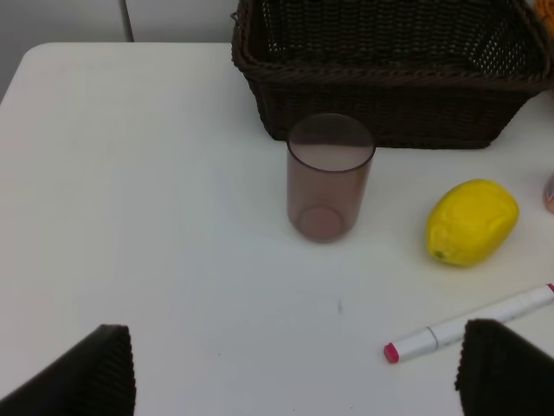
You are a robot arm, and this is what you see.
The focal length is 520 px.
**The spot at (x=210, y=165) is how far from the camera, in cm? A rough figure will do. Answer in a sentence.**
From the viewpoint of this photo, the spot at (x=210, y=165) is 51 cm away.

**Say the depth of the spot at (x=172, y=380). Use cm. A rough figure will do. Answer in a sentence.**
In this image, the depth of the spot at (x=172, y=380) is roughly 37 cm.

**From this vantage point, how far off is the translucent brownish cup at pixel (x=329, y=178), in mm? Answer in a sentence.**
The range from the camera to the translucent brownish cup at pixel (x=329, y=178) is 383 mm.

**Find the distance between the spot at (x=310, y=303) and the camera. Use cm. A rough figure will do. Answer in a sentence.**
The depth of the spot at (x=310, y=303) is 42 cm.

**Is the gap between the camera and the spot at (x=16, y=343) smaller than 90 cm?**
Yep

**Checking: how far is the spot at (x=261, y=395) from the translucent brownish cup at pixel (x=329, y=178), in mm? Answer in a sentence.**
From the spot at (x=261, y=395) to the translucent brownish cup at pixel (x=329, y=178) it is 160 mm.

